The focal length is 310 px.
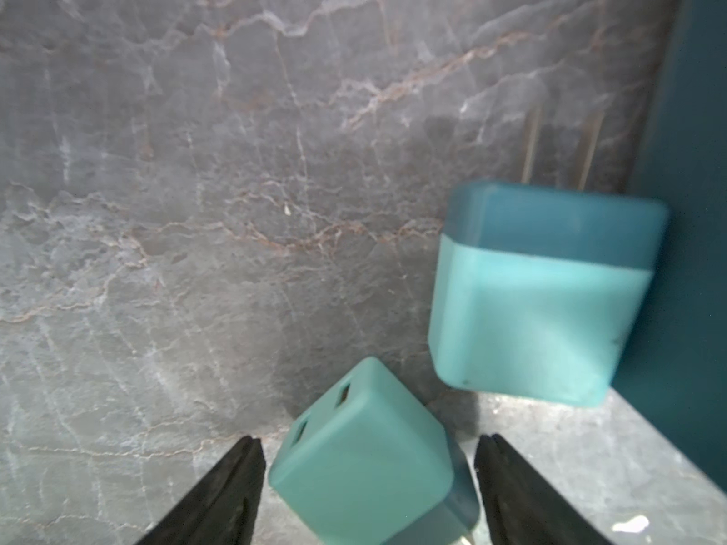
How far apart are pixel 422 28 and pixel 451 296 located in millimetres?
64

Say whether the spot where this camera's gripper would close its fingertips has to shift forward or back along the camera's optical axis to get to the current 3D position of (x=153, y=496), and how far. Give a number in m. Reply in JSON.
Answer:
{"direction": "forward", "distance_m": 0.023}

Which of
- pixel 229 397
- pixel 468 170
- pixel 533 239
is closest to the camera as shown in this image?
pixel 533 239

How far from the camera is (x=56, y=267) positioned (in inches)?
3.96

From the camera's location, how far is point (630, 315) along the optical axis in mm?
63

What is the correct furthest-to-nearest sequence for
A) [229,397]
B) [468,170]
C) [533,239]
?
[229,397]
[468,170]
[533,239]

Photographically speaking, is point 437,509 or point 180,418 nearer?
point 437,509

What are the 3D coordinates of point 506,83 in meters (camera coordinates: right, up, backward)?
(0.037, 0.046, -0.079)

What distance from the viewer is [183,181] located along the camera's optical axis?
9.1cm

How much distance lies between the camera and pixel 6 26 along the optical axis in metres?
0.086

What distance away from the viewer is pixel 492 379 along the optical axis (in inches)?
2.73

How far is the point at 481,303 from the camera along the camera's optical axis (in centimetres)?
6.6

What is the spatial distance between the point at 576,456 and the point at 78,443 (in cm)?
17.8

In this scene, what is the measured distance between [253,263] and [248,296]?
0.010 m

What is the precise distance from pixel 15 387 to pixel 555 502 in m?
0.174

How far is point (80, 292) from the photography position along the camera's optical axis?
0.102m

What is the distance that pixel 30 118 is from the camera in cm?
9.1

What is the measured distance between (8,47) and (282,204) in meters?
0.085

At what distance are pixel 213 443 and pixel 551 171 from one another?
0.137 metres

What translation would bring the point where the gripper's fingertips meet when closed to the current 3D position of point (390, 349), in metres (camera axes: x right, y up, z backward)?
(0.007, 0.028, -0.002)

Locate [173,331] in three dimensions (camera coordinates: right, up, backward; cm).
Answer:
(-6.3, -1.8, -10.2)

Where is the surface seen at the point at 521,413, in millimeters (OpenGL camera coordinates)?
(52, -43, -98)

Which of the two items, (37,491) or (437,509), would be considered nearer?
(437,509)

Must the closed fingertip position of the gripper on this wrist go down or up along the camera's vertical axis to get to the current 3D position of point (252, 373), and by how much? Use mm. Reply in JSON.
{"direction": "up", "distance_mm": 20}

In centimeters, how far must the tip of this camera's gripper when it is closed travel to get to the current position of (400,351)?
3.0

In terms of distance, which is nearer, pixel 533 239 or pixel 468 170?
pixel 533 239

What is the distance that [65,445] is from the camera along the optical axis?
11.6 cm
